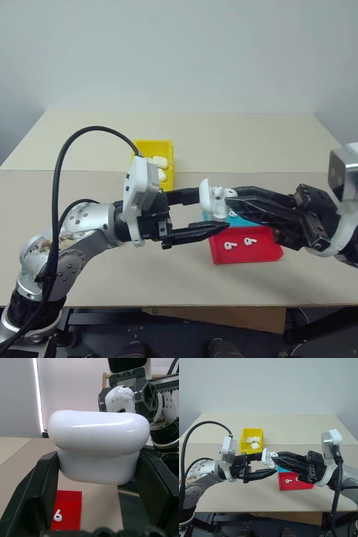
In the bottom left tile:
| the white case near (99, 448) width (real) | 44 millimetres |
